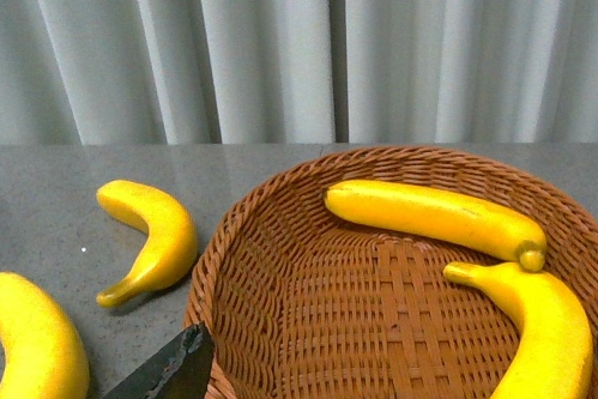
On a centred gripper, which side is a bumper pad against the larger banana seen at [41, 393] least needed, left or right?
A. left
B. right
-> B
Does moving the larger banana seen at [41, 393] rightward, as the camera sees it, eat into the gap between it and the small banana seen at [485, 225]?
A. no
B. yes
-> B
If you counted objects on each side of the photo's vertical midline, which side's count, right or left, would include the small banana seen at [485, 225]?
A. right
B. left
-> A
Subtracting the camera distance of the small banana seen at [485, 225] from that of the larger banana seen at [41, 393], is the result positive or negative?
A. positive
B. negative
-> B
